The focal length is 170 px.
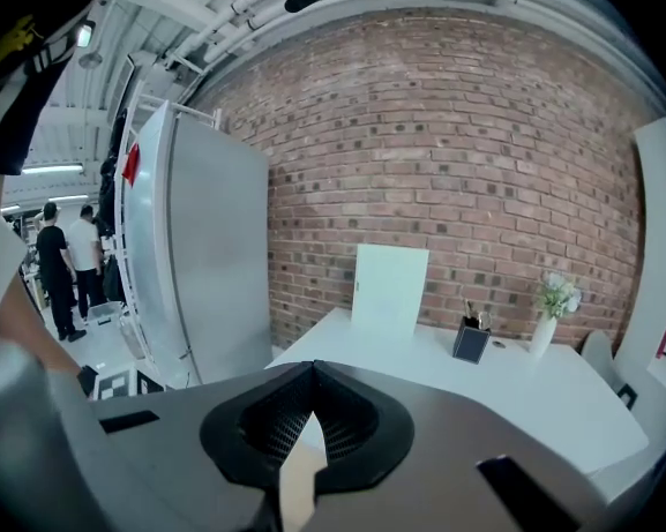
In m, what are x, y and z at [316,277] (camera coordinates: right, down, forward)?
(-0.080, 0.057, 0.861)

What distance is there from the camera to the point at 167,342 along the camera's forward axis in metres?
0.431

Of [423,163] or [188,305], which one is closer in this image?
[188,305]

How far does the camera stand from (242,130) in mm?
877

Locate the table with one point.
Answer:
(507, 401)

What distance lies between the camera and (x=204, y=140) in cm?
43.8

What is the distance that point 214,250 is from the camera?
56.1 cm

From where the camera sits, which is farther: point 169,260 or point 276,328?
point 276,328

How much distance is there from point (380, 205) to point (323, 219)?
0.260 metres

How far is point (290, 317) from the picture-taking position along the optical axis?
3.191ft

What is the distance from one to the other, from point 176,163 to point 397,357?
90.4 centimetres

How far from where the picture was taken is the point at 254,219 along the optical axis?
752mm

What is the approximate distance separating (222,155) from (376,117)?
64.9 centimetres

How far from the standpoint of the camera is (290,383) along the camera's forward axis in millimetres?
77

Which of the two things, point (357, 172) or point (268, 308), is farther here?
point (268, 308)

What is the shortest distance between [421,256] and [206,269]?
75.3 centimetres

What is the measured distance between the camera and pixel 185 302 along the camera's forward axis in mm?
460

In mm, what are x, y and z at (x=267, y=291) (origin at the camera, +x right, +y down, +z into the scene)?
(-358, 138, 903)
